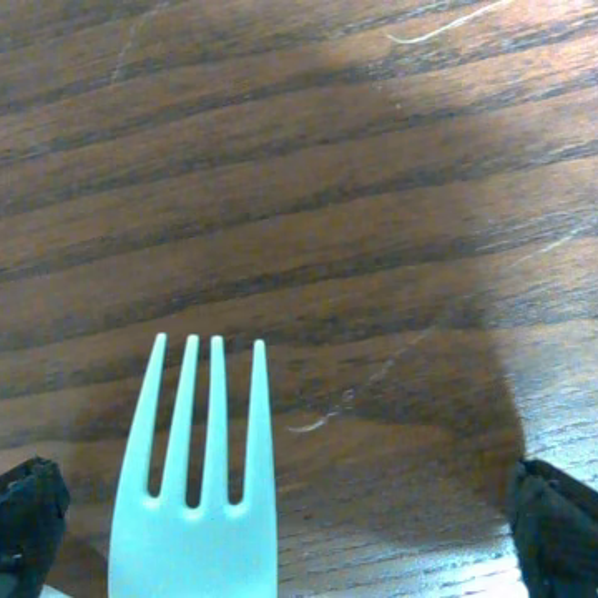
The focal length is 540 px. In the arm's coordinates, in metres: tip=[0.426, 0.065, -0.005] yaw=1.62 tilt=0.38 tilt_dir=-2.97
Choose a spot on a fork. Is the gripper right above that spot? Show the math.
Fork: pixel (188, 550)
Where the gripper would land: (276, 483)
Offset right in the picture ≈ -0.014 m
Offset up in the picture ≈ -0.009 m
Picture right, in the arm's axes = (cos(yaw), sin(yaw)) = (cos(1.62), sin(1.62)) = (-0.049, 0.999)
Picture up, in the arm's axes = (-sin(yaw), cos(yaw)) = (-0.999, -0.049)
Move = offset right × picture right + offset up × picture up = -0.014 × (-0.049, 0.999) + (-0.009) × (-0.999, -0.049) = (0.010, -0.014) m
Target = tip + move = (0.426, 0.065) + (0.010, -0.014) = (0.436, 0.051) m
Distance to move = √(0.010² + (-0.014)²) = 0.017 m
Lined up (within 0.02 m)? 0.017 < 0.02, so yes
